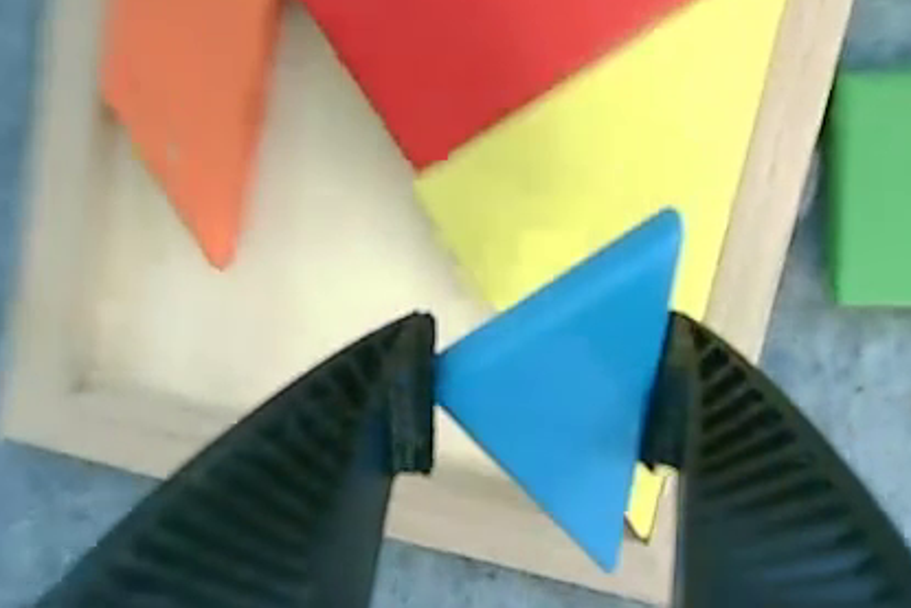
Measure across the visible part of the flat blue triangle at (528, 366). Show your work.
Physical span: about 2.4 cm
Edges: (446, 349), (650, 393)
Apparent span = sqrt((650 - 446)^2 + (393 - 349)^2) = 209 px
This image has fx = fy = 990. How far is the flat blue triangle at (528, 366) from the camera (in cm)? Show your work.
Depth = focal length * physical span / apparent span = 990 * 2.4 / 209 = 11.4 cm
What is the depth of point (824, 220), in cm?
16.1
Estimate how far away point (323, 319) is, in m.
0.17
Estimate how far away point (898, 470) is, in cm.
16.7
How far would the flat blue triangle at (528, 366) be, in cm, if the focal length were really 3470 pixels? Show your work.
Depth = focal length * physical span / apparent span = 3470 * 2.4 / 209 = 39.8 cm
